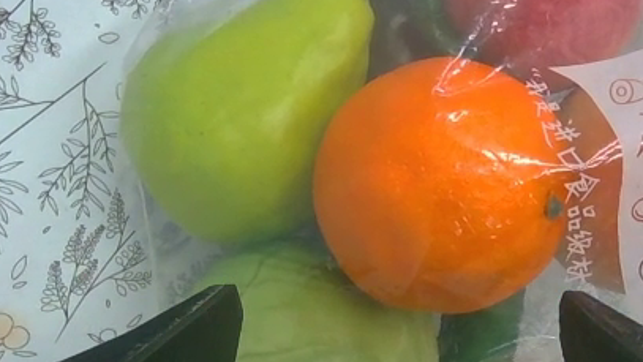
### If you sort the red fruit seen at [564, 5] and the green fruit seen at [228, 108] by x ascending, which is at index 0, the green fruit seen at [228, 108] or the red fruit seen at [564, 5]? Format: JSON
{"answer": "the green fruit"}

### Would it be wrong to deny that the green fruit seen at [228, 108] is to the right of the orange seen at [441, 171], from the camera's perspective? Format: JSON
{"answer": "no"}

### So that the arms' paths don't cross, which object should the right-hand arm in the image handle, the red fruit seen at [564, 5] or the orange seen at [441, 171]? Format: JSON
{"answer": "the red fruit"}

